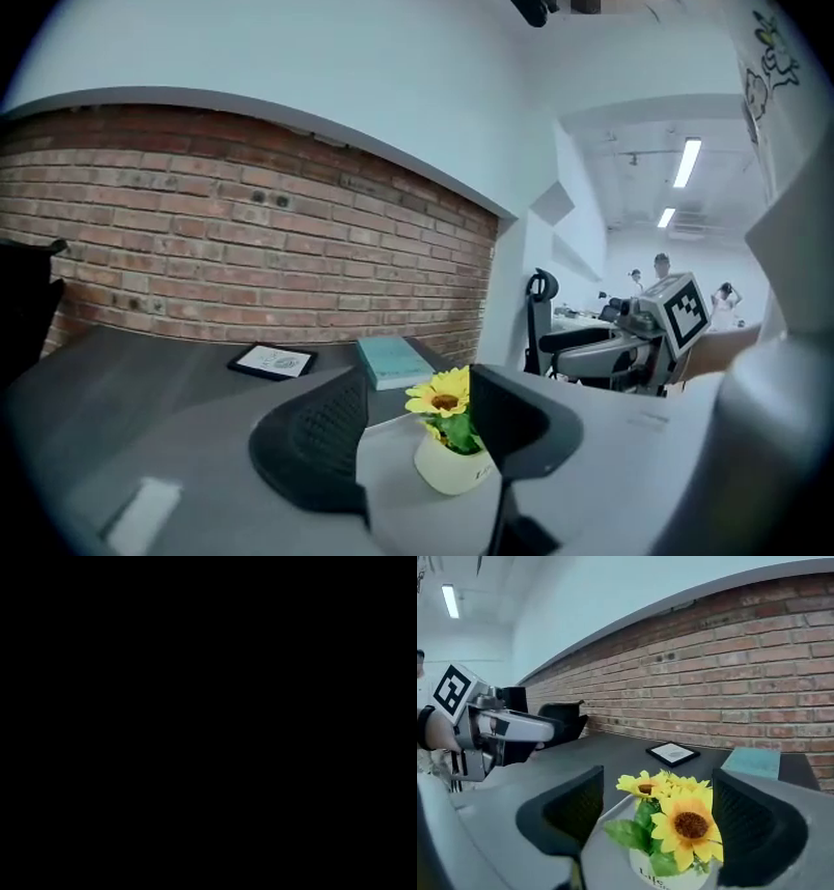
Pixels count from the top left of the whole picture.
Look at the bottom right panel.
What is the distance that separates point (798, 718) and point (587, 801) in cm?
67.3

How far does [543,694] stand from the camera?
216.0 cm

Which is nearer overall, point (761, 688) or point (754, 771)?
point (754, 771)

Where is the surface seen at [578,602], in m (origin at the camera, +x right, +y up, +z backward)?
(-0.376, 0.838, -0.923)

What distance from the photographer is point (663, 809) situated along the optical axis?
0.528 ft

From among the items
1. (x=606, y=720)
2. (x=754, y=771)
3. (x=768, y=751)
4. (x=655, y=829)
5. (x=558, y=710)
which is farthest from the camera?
(x=606, y=720)

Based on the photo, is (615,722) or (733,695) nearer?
(733,695)

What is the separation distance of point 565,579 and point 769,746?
1.836 meters

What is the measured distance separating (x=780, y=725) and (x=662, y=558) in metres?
0.842

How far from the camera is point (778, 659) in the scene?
35.7 centimetres

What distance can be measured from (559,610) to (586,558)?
1.653 feet

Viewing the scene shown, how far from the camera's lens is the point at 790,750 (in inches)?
15.40

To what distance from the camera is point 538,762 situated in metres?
0.749

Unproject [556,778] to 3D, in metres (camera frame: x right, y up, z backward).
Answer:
(-0.263, -0.213, -0.591)

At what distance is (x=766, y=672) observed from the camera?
400 mm

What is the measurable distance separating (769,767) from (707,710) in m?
0.333

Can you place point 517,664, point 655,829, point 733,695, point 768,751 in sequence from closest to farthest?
point 655,829 → point 768,751 → point 733,695 → point 517,664

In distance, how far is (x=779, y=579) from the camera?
24.3 cm

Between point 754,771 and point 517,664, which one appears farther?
point 517,664

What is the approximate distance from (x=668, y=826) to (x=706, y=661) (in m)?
0.618

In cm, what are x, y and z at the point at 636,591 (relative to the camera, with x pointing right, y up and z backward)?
(2.7, 59.7, -57.0)

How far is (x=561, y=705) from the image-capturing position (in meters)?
1.009

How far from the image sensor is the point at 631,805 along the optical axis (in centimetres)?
37.8
